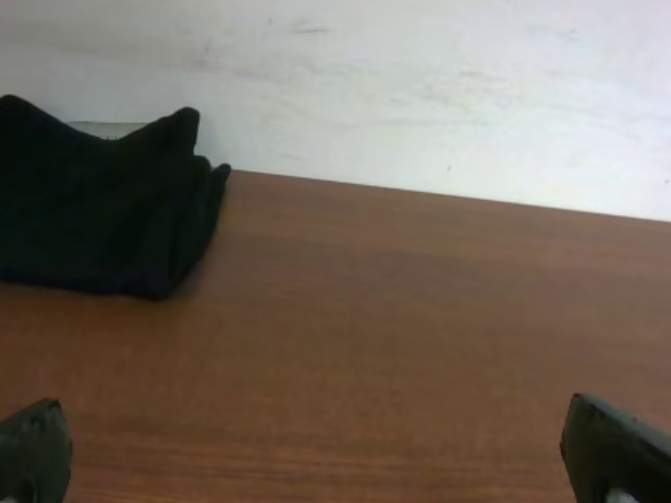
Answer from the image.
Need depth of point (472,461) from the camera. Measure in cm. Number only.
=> 30.1
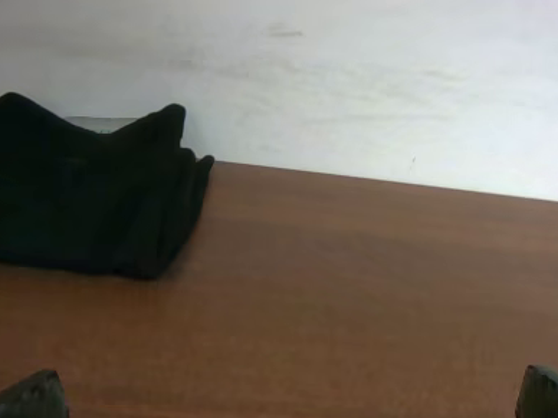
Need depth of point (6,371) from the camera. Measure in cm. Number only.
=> 29.8
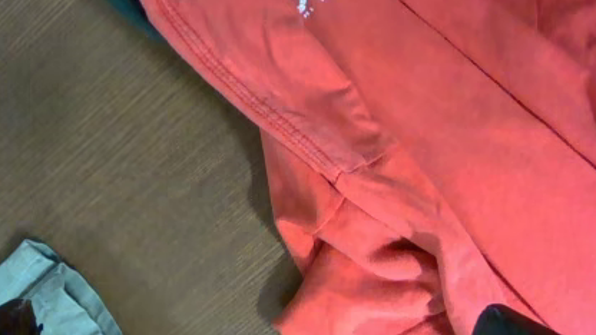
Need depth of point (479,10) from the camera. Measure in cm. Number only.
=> 25.4
